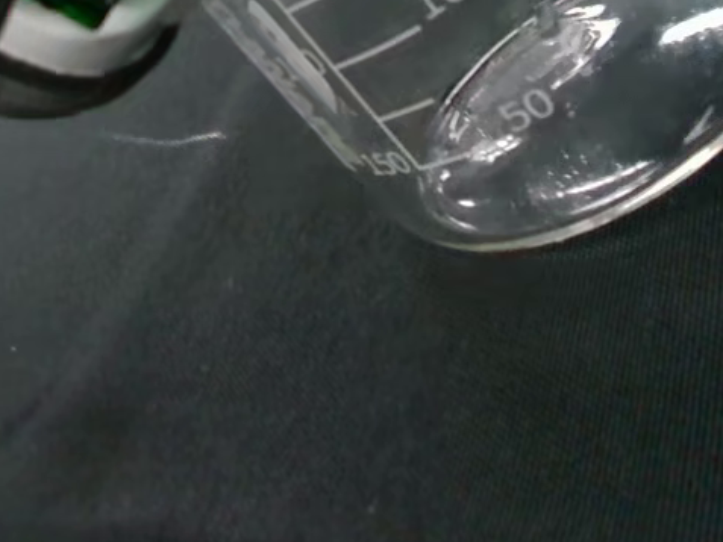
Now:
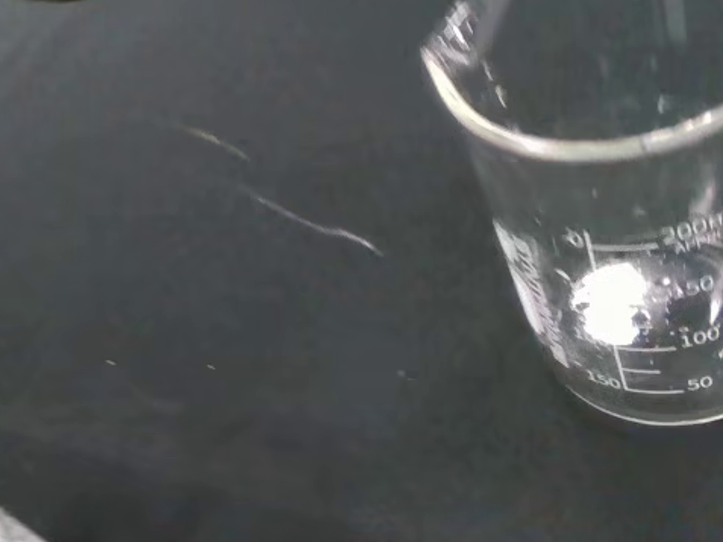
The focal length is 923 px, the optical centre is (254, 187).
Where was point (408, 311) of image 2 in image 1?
[250, 204]
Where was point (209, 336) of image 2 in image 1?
[21, 313]
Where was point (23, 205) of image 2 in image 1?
out of view
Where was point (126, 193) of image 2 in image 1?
out of view
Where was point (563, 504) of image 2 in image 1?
[426, 423]
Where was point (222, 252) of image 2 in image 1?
[61, 209]
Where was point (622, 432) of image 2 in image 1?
[530, 277]
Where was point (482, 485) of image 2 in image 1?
[308, 421]
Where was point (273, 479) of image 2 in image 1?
[38, 484]
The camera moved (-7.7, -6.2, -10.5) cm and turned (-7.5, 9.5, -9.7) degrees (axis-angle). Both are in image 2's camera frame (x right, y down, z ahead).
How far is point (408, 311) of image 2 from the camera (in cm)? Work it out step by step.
Same point in image 1: (250, 204)
Lens distortion: small
Without the rotation = (250, 204) rotated by (7.5, -9.5, 9.7) degrees = (103, 68)
Parallax in x = 103 - 408 = -305 px
Pixels from centre = 103 - 254 = -151 px
Depth = (focal length * move right - pixels from centre * move ahead) / parallax = (923 * (-7.7) - (-151) * (-10.5)) / (-305) = (-7107.1 - 1585.5) / (-305) = -8692.6 / (-305) = 28.5 cm
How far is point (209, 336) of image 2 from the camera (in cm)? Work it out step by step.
Same point in image 1: (21, 313)
Lens distortion: small
Without the rotation = (21, 313) rotated by (7.5, -9.5, 9.7) degrees = (-157, 139)
Parallax in x = -157 - 209 = -366 px
Pixels from centre = -157 - 254 = -411 px
Depth = (focal length * move right - pixels from centre * move ahead) / parallax = (923 * (-7.7) - (-411) * (-10.5)) / (-366) = (-7107.1 - 4315.5) / (-366) = -11422.6 / (-366) = 31.2 cm
